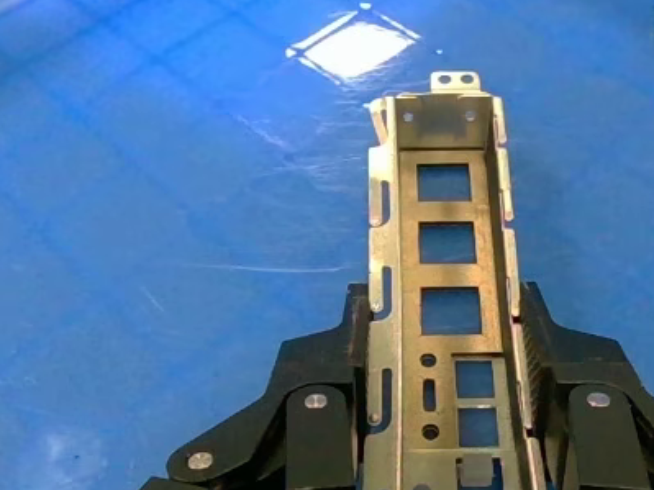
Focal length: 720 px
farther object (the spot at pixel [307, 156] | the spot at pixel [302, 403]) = the spot at pixel [307, 156]
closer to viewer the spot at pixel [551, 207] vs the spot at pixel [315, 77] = the spot at pixel [551, 207]
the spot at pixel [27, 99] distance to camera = 0.260 m
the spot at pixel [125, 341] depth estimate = 0.200 m
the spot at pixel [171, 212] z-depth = 0.226 m
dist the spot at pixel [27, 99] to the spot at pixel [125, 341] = 0.108 m
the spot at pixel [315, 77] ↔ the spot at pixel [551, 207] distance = 0.095 m
